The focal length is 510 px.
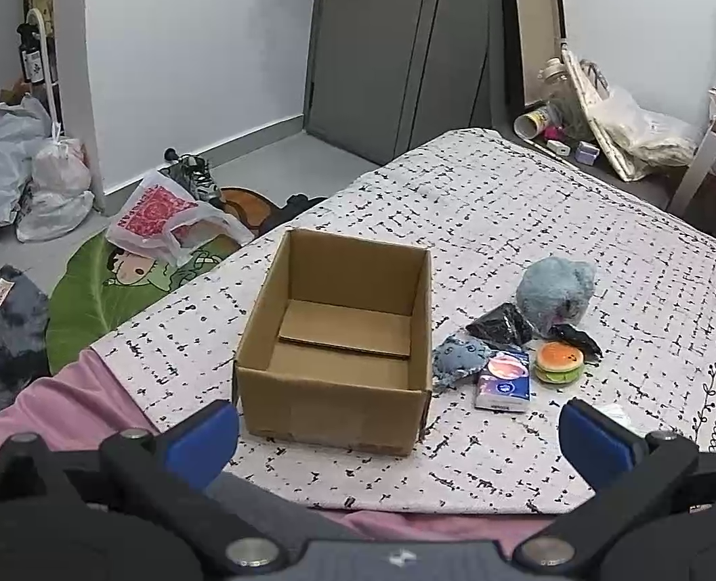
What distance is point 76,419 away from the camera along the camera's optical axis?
1.353 feet

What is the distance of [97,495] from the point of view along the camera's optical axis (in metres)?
0.084

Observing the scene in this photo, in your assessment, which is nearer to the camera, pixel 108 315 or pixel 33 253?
pixel 108 315

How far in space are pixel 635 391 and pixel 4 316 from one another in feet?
4.366

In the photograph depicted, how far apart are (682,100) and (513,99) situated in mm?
506

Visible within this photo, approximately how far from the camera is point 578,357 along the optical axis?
0.496 meters

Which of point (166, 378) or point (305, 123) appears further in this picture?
point (305, 123)

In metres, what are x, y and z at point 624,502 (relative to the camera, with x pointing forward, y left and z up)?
(0.067, -0.042, -0.034)

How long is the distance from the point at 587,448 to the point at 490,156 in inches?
34.39

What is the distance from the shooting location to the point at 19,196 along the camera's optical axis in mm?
1248

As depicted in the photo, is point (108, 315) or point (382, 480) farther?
point (108, 315)

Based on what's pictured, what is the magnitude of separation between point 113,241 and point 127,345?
0.910 metres

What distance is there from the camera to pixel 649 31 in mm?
1046

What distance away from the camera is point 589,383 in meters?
0.495

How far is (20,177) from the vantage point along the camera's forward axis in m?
1.233

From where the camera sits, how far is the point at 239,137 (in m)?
1.732

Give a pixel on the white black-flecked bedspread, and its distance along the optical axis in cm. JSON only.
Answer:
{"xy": [642, 253], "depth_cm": 71.3}

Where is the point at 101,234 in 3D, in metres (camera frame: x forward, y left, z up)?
(1.320, 0.744, 0.159)
